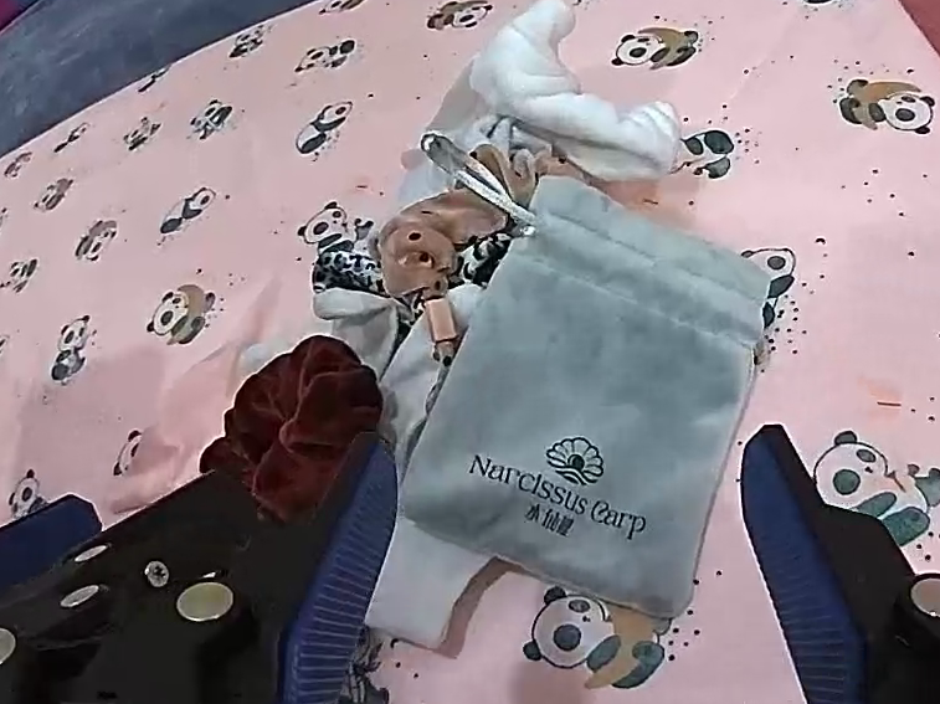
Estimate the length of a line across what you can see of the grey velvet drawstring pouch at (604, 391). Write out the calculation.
Physical span: about 9.3 cm
Edges: (533, 572), (669, 229)
Span in pixels = sqrt((669 - 533)^2 + (572 - 229)^2) = 369 px
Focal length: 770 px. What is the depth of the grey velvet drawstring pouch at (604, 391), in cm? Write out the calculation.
Depth = focal length * physical span / span in pixels = 770 * 9.3 / 369 = 19.4 cm
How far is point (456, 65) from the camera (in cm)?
34.0
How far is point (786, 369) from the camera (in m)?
0.203
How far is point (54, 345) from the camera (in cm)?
30.6
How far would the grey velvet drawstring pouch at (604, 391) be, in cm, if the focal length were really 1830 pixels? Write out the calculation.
Depth = focal length * physical span / span in pixels = 1830 * 9.3 / 369 = 46.1 cm
